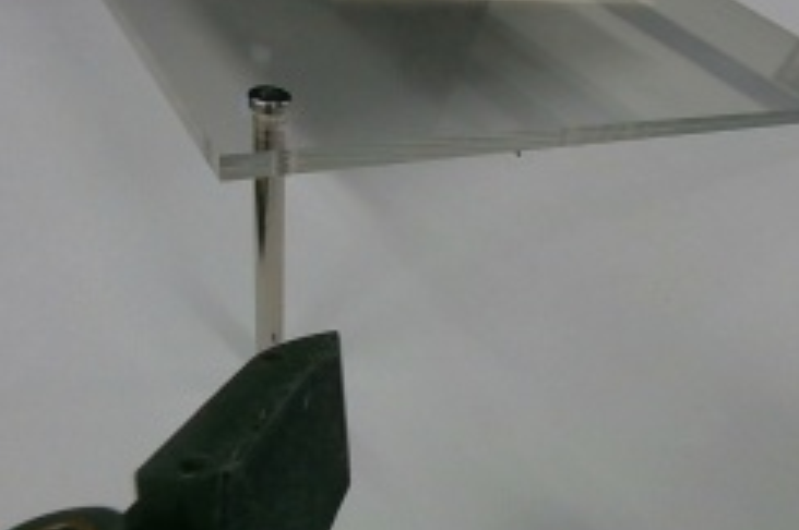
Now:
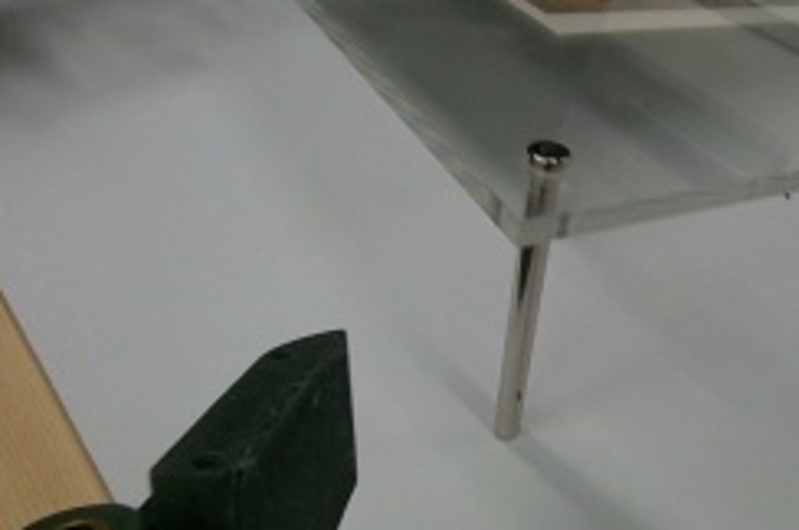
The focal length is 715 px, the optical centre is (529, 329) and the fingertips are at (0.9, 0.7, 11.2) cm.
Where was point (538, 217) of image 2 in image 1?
[256, 157]
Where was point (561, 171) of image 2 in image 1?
[281, 115]
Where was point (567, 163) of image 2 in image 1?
[287, 108]
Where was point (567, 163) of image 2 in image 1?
[287, 108]
